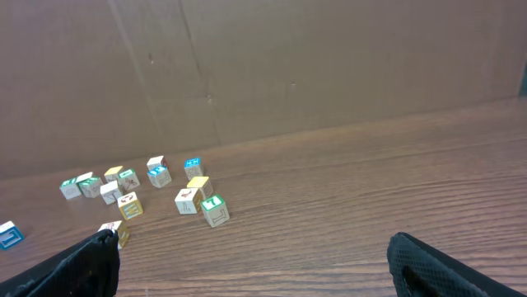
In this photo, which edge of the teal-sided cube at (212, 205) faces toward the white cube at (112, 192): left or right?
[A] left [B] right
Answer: A
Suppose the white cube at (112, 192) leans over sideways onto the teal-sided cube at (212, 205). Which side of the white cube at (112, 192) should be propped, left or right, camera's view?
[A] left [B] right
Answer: B
